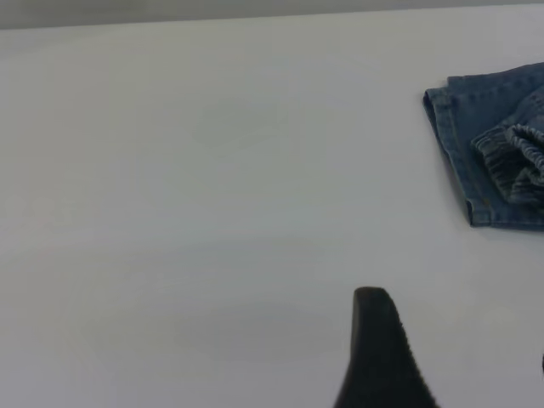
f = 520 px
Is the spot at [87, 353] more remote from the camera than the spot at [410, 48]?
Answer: no
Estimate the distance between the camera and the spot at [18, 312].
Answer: 46.2 cm
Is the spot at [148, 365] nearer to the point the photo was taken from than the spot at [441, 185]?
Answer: yes
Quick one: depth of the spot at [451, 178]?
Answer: 55.5 cm
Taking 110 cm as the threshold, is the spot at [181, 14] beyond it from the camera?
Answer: no
